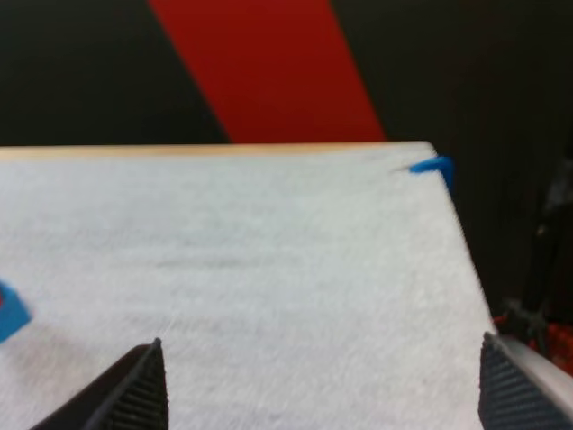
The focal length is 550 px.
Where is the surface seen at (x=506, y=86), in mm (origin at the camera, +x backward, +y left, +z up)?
(-1026, -409, 237)

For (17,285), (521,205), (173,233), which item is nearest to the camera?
(17,285)

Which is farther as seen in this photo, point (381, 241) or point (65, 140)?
point (65, 140)

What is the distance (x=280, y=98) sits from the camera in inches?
41.22

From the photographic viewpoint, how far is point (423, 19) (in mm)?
951

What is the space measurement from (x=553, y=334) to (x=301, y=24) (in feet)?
3.361

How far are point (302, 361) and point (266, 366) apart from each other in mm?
30

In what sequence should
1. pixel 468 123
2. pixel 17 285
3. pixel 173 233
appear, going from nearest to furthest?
1. pixel 17 285
2. pixel 173 233
3. pixel 468 123

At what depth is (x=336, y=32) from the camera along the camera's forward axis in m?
0.968

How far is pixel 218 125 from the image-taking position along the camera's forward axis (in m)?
1.085

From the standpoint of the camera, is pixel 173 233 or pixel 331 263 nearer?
pixel 331 263

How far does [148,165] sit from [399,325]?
0.420m

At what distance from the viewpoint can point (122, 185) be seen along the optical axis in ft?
2.316

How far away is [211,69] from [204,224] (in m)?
0.477

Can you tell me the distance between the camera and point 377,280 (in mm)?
538

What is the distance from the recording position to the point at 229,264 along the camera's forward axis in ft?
1.863

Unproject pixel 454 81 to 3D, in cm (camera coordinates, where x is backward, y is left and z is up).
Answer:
(-102.2, -31.1, 24.7)

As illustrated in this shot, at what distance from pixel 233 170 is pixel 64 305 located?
282 millimetres

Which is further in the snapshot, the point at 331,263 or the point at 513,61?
the point at 513,61

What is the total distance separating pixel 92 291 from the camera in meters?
0.543

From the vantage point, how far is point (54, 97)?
1050 millimetres

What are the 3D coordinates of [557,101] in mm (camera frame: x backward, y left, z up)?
(-1040, -510, 214)

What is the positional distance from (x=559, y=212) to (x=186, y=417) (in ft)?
2.411
